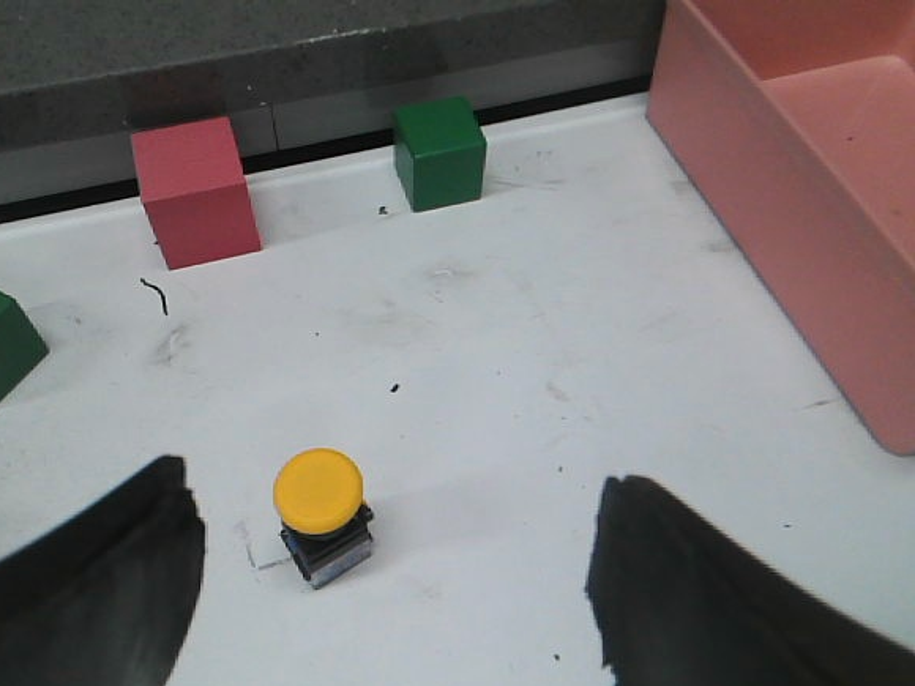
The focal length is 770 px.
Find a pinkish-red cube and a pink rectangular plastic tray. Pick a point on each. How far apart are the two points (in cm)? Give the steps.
Pinkish-red cube: pixel (194, 190), depth ≈ 44.1 cm
Pink rectangular plastic tray: pixel (765, 158), depth ≈ 44.2 cm
Difference across the image ≈ 32.4 cm
Depth difference = 44.2 - 44.1 = 0.1 cm
Distance = √(difference across the image² + depth difference²) = √(32.4² + 0.1²) = 32.4 cm
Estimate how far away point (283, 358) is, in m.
0.45
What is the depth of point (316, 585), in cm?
37.1
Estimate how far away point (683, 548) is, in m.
0.09
